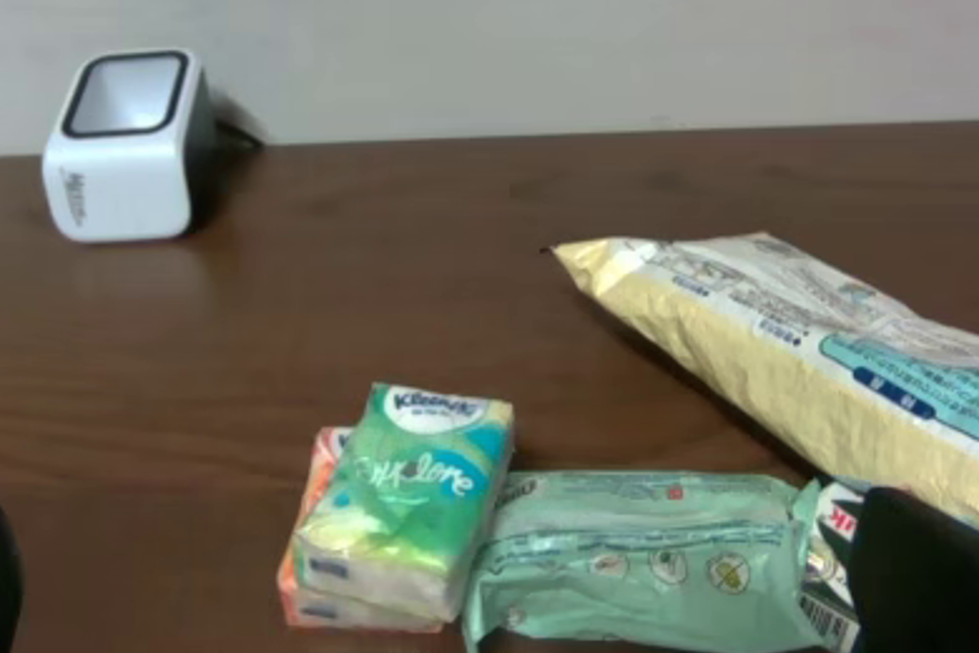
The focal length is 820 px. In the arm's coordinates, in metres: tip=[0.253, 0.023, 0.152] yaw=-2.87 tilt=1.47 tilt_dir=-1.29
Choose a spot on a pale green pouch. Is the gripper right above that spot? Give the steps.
Pale green pouch: pixel (656, 558)
Going straight down, the gripper lands: below the picture
Error right in the picture ≈ 0.060 m
Error up in the picture ≈ 0.108 m
Picture right, in the arm's axes = (cos(yaw), sin(yaw)) = (cos(-2.87), sin(-2.87)) = (-0.963, -0.268)
Picture up, in the arm's axes = (-sin(yaw), cos(yaw)) = (0.268, -0.963)
Move = error right × picture right + error up × picture up = 0.060 × (-0.963, -0.268) + 0.108 × (0.268, -0.963) = (-0.029, -0.120) m
Target = tip + move = (0.253, 0.023) + (-0.029, -0.120) = (0.224, -0.097) m
Length of the move = √((-0.029)² + (-0.120)²) = 0.123 m
Lined up (within 0.02 m)? 0.123 ≥ 0.02, so no
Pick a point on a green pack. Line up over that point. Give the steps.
Green pack: pixel (392, 531)
Going straight down, the gripper lands: below the picture
Error right in the picture ≈ -0.018 m
Error up in the picture ≈ 0.107 m
Picture right, in the arm's axes = (cos(yaw), sin(yaw)) = (cos(-2.87), sin(-2.87)) = (-0.963, -0.268)
Picture up, in the arm's axes = (-sin(yaw), cos(yaw)) = (0.268, -0.963)
Move = error right × picture right + error up × picture up = -0.018 × (-0.963, -0.268) + 0.107 × (0.268, -0.963) = (0.046, -0.098) m
Target = tip + move = (0.253, 0.023) + (0.046, -0.098) = (0.299, -0.075) m
Length of the move = √(0.046² + (-0.098)²) = 0.108 m
Lined up to begin with (within 0.02 m)? 0.108 ≥ 0.02, so no
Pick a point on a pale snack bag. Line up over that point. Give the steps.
Pale snack bag: pixel (917, 408)
Going straight down, the gripper lands: below the picture
Error right in the picture ≈ 0.143 m
Error up in the picture ≈ 0.129 m
Picture right, in the arm's axes = (cos(yaw), sin(yaw)) = (cos(-2.87), sin(-2.87)) = (-0.963, -0.268)
Picture up, in the arm's axes = (-sin(yaw), cos(yaw)) = (0.268, -0.963)
Move = error right × picture right + error up × picture up = 0.143 × (-0.963, -0.268) + 0.129 × (0.268, -0.963) = (-0.103, -0.163) m
Target = tip + move = (0.253, 0.023) + (-0.103, -0.163) = (0.150, -0.140) m
Length of the move = √((-0.103)² + (-0.163)²) = 0.193 m
Lined up to begin with (within 0.02 m)? 0.193 ≥ 0.02, so no
